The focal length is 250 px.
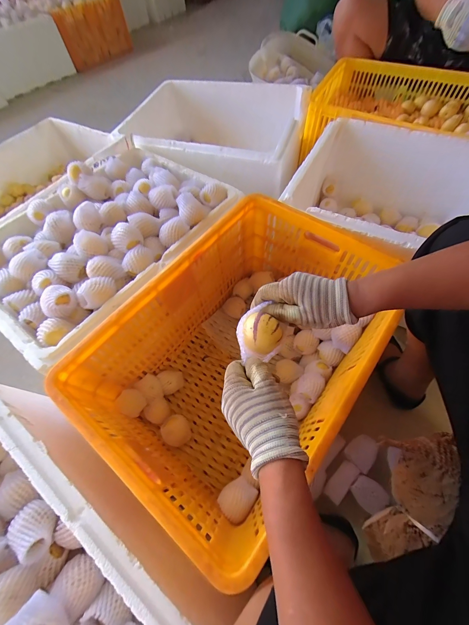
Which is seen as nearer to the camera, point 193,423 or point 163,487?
point 163,487

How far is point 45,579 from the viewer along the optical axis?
0.363 m

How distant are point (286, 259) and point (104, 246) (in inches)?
17.84

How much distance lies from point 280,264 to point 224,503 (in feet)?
1.906

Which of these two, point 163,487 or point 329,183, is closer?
point 163,487

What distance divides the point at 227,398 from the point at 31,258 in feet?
1.779

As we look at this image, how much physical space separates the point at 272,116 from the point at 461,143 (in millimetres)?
616

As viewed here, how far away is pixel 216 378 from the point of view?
2.289ft

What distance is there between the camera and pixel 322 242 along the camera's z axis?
0.596 m

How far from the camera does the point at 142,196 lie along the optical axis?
2.052 ft

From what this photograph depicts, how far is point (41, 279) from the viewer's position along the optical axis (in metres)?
0.513

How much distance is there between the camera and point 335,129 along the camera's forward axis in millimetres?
751

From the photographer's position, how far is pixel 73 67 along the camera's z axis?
1.868m

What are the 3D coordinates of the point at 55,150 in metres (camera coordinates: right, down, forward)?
(-0.786, -0.712, 1.114)

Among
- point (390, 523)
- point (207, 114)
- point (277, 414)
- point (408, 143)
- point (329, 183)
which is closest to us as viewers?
point (277, 414)

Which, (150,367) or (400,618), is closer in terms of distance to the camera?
(400,618)

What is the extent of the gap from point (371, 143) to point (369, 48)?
47.0 cm

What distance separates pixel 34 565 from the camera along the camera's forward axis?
0.360 metres

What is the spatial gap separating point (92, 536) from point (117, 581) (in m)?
0.060

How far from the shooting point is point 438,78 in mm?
923

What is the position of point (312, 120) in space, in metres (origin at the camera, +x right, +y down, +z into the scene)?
(0.255, -0.626, 0.825)

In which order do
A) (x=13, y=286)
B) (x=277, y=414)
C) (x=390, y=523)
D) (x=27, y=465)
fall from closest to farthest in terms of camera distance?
(x=277, y=414) → (x=27, y=465) → (x=390, y=523) → (x=13, y=286)

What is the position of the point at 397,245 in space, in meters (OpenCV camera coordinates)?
(0.344, -0.141, 0.536)
